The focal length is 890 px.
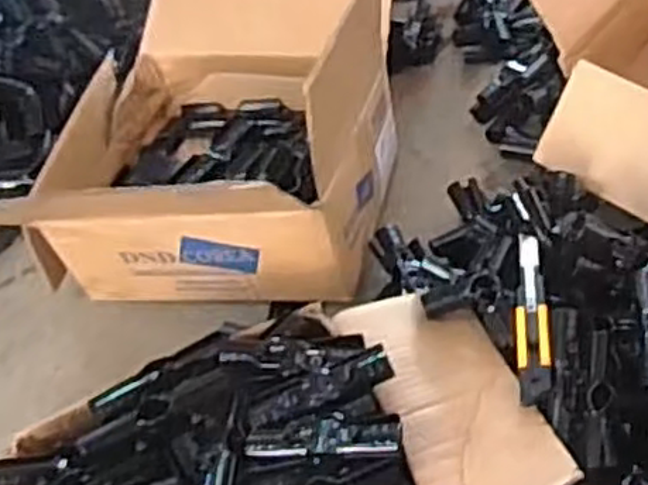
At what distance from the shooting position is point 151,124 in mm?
1207

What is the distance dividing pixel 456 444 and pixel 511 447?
0.167ft

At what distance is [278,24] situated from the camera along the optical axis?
1.258 metres

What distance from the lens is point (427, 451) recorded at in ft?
2.582

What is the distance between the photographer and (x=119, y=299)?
1.089 m

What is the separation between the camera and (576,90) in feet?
3.331

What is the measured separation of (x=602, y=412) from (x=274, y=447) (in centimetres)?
29.4

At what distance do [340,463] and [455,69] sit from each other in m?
0.684

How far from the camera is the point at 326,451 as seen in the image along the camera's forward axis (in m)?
0.760

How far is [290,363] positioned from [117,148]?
1.458ft

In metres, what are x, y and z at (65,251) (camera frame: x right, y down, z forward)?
(-0.262, 0.015, 1.051)

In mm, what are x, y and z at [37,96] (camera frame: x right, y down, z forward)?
(-336, -175, 1246)

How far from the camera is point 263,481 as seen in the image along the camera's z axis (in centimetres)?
76.7

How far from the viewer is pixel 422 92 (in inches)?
49.32

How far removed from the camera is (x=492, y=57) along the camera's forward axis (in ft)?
4.100

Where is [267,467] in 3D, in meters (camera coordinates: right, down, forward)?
(-0.042, 0.192, 0.772)
